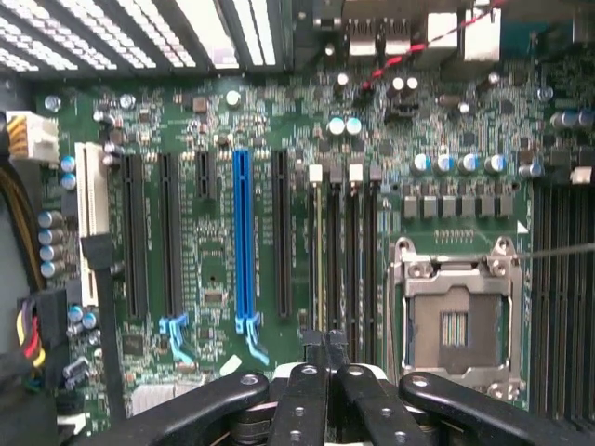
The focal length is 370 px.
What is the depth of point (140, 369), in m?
0.209
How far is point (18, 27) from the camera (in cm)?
14.5
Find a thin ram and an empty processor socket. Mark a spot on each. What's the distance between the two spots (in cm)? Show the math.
Thin ram: at (318, 252), depth ≈ 20.1 cm
Empty processor socket: at (456, 321), depth ≈ 20.3 cm
Difference across the image ≈ 8.6 cm
Depth difference = 20.3 − 20.1 = 0.2 cm
Total distance = √(difference across the image² + depth difference²) = √(8.6² + 0.2²) = 8.6 cm
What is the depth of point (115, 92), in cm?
20.1
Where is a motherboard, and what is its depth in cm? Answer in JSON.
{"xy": [215, 280], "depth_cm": 20.6}
